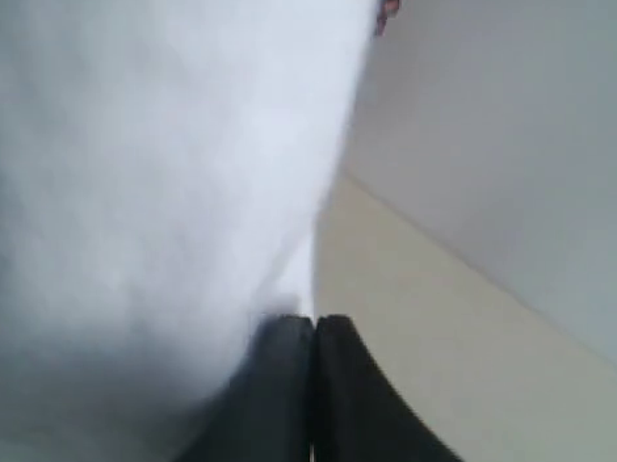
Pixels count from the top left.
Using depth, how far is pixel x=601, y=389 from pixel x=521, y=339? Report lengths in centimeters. Roughly 7.4 cm.
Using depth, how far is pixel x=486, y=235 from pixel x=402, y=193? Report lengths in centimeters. Roughly 8.0 cm.
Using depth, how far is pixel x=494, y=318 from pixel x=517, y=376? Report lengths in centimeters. Roughly 5.1 cm.
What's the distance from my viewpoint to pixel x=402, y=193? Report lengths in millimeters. 575 mm or so.
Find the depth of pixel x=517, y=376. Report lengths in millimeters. I'd estimate 519 mm.
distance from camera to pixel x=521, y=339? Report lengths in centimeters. The depth is 54.7 cm.
